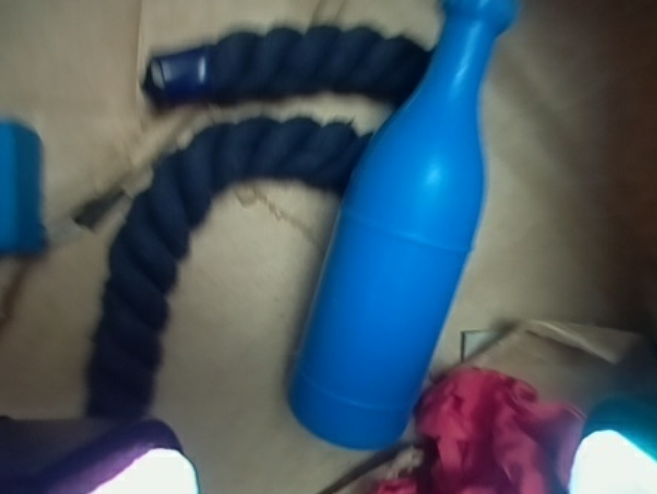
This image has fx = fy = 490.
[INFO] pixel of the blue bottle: 399,245
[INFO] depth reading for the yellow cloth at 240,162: Not found.
